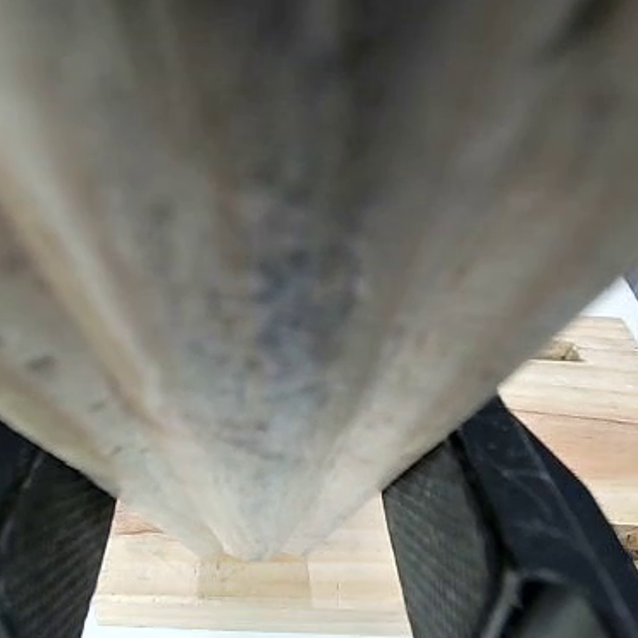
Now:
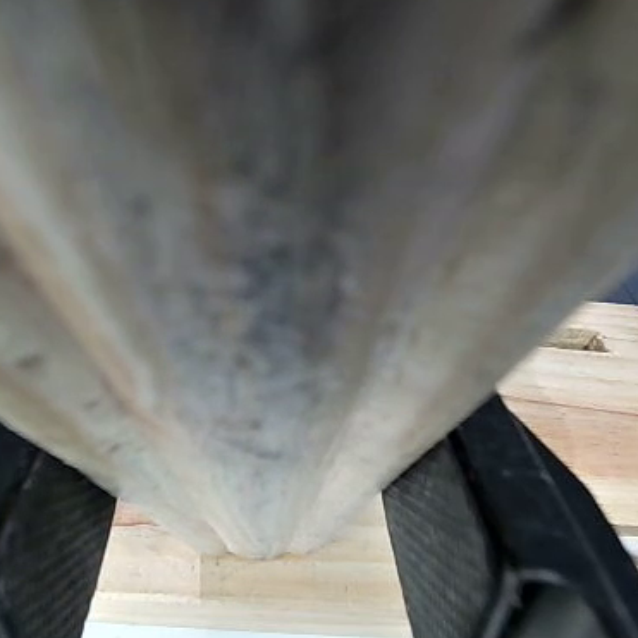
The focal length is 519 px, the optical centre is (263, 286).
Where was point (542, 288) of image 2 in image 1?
on the gripper
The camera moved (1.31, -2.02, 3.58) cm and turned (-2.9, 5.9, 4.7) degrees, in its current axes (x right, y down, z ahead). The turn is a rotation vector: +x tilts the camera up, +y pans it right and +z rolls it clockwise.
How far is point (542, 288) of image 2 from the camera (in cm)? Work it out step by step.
Same point in image 1: it moves with the camera, so can't triangulate
Depth ≈ 4.8 cm
